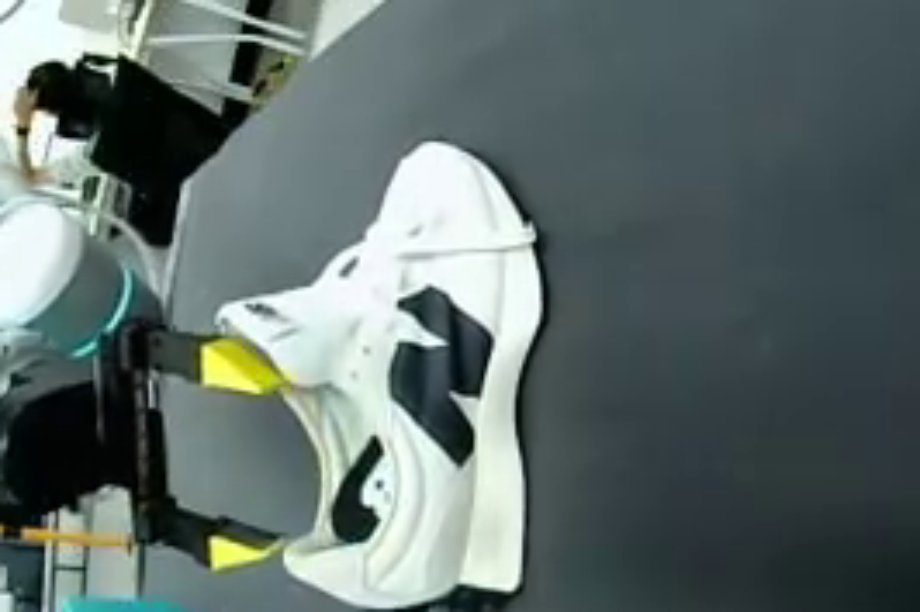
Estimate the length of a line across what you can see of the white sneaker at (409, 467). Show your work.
Real size ~ 21.5 cm
Edge pixels: (367, 231), (433, 602)
Size in the image = sqrt((433 - 367)**2 + (602 - 231)**2) = 377 px
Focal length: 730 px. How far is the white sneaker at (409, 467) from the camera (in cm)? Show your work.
Distance from the camera = focal length * real size / size in the image = 730 * 21.5 / 377 = 41.6 cm
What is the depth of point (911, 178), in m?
0.229
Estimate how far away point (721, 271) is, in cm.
31.1
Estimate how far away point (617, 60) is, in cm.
37.9
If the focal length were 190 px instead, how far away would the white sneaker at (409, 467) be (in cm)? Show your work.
Distance from the camera = focal length * real size / size in the image = 190 * 21.5 / 377 = 10.8 cm
